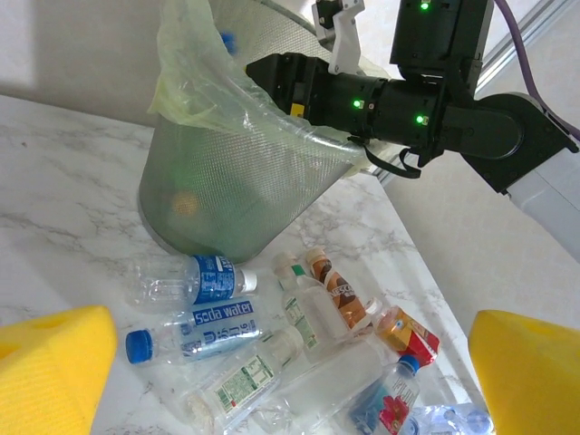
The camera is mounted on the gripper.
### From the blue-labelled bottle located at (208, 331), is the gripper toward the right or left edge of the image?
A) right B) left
A

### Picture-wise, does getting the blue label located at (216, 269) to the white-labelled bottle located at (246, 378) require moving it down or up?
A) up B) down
B

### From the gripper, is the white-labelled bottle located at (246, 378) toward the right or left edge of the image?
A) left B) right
A

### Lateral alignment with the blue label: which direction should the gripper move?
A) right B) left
B

